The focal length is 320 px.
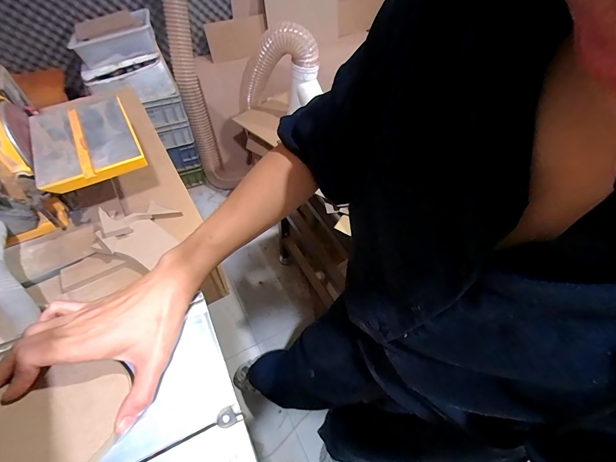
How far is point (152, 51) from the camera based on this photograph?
1.347 m

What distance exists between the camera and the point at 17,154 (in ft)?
1.624

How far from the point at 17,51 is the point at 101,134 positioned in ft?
3.684

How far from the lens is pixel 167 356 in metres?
0.280

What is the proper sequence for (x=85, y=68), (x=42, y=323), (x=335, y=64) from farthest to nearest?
1. (x=335, y=64)
2. (x=85, y=68)
3. (x=42, y=323)

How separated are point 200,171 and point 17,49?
0.861 meters

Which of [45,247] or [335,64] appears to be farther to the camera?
[335,64]

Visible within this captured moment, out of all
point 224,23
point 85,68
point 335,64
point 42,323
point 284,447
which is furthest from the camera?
point 335,64

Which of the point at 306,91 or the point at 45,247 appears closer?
the point at 45,247

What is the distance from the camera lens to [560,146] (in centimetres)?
17.7

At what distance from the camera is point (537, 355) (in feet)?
0.703

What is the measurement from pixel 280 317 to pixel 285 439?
46.3 cm

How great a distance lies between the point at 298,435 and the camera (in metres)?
1.163

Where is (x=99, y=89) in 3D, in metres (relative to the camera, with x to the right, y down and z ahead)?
(-0.860, -0.585, 1.312)

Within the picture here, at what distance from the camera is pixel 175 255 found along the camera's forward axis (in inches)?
12.50

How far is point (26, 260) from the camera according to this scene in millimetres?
536

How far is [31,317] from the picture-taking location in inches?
17.87

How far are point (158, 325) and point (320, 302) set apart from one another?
123.2 centimetres

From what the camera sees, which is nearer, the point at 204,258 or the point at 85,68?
the point at 204,258

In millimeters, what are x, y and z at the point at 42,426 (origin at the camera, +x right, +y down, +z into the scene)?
(-213, 157, 256)

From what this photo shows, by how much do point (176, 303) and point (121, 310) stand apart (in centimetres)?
4.6

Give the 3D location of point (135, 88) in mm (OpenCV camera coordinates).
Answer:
(-729, -603, 1349)

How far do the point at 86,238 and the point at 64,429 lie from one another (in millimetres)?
394
